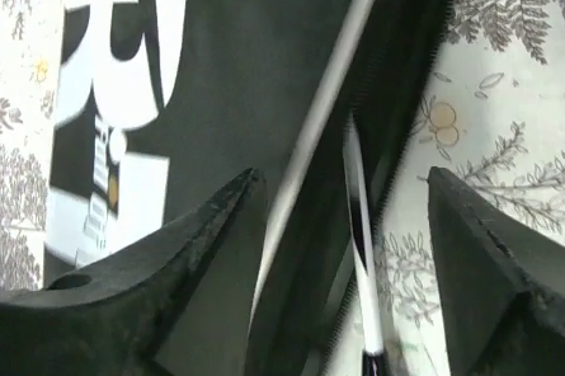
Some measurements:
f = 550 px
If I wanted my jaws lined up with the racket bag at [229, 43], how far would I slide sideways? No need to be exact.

Left by 5 cm

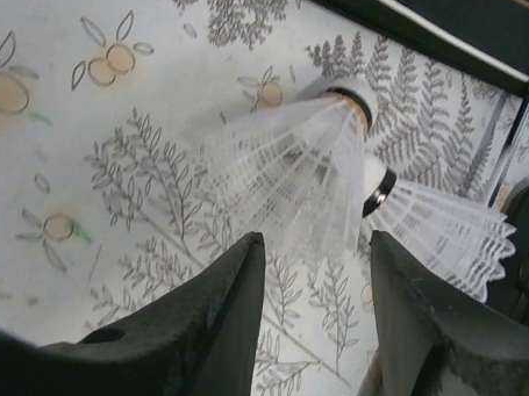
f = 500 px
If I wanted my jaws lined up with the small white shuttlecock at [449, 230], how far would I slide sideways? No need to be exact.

Right by 6 cm

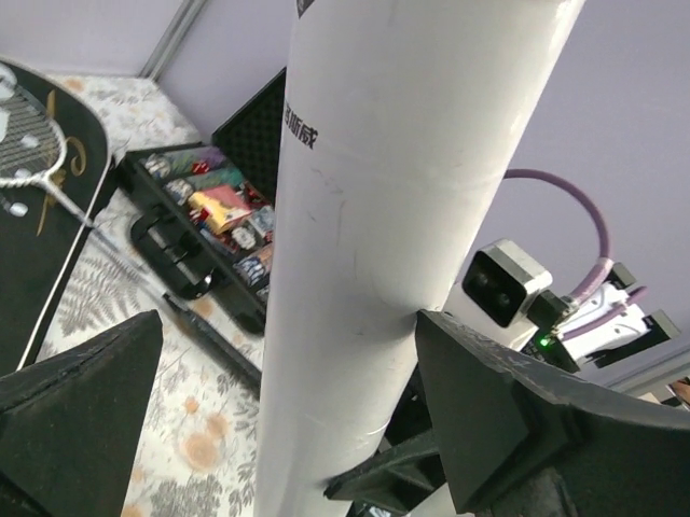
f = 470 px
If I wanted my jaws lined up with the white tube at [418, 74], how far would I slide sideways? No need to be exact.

Right by 3 cm

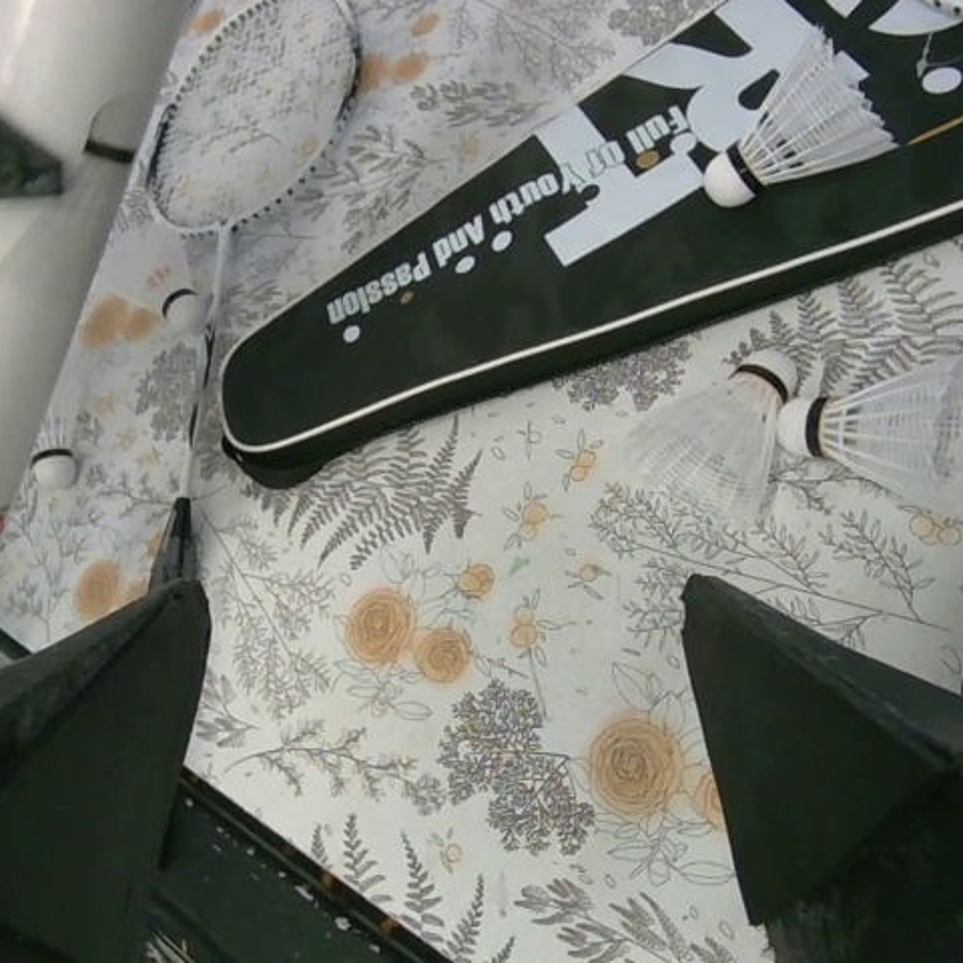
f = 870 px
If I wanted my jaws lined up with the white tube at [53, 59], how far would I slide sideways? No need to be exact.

Left by 13 cm

